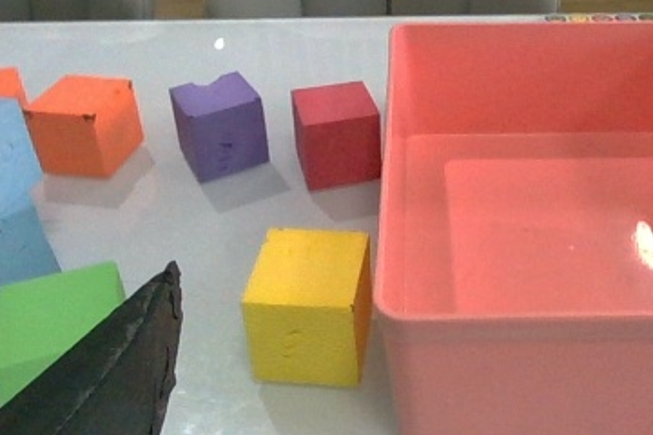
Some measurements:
<question>Report the distance the red bin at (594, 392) lies ahead of the fingertips along the gripper's heading.
1) 30.9 centimeters
2) 63.1 centimeters
3) 15.1 centimeters</question>
<answer>3</answer>
<question>Would lining up on the red bin mean heading right?
1) No
2) Yes</question>
<answer>2</answer>
<question>In image space from the wrist cam, does the gripper go up or down toward the red bin?
1) down
2) up</question>
<answer>1</answer>
